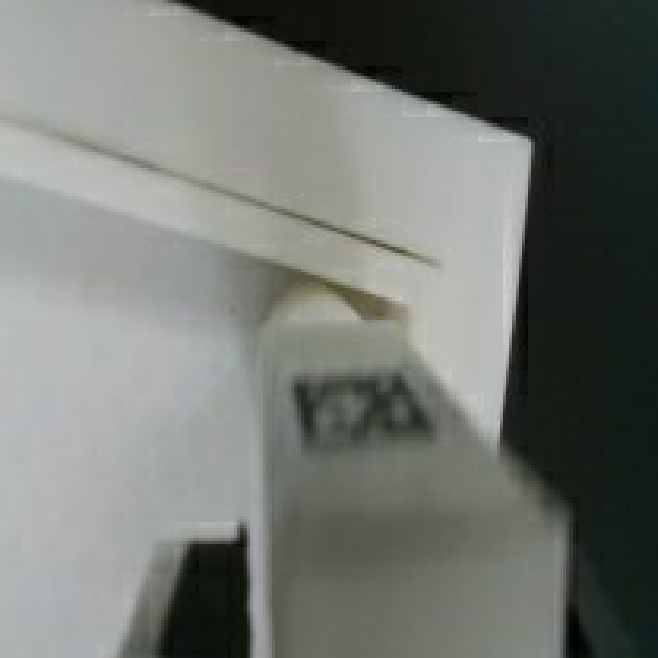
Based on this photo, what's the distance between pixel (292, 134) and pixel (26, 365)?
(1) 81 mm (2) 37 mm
1

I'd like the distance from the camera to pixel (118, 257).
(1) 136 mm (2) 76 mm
1

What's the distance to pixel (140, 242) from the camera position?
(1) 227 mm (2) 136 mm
2

